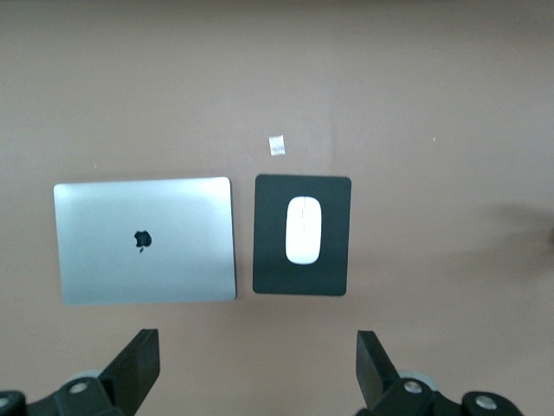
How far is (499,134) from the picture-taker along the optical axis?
551 millimetres

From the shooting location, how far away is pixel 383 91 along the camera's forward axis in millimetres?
549

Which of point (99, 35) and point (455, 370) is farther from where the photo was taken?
point (455, 370)

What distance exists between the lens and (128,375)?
12.1 cm

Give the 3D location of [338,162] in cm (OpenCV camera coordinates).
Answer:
(9.9, -8.2, 56.1)

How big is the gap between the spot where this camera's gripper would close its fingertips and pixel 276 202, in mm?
410

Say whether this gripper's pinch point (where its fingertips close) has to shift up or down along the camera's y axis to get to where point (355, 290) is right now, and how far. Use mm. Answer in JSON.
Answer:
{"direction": "down", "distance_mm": 74}

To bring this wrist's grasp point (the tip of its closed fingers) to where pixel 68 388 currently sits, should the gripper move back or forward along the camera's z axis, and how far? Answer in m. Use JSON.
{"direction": "back", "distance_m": 0.061}

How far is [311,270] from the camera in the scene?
576 mm

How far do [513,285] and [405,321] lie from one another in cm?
19.5

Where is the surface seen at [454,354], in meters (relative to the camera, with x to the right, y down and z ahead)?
(0.308, 0.250, 0.585)

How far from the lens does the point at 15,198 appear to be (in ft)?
1.892

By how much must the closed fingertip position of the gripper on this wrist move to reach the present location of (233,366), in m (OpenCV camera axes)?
(-0.072, 0.213, 0.431)

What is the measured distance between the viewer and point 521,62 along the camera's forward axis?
0.540 meters

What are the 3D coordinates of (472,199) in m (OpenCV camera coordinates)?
(0.324, -0.020, 0.562)

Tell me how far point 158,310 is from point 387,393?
556mm

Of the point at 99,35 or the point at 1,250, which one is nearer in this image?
the point at 99,35

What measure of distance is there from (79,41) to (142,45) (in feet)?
0.348

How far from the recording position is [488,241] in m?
0.567

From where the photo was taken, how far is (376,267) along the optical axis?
57.5 cm

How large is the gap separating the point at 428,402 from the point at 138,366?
0.342 feet

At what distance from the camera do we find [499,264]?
57.0 centimetres

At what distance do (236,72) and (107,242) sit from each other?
0.360 metres

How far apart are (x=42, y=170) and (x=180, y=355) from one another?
40.1 cm
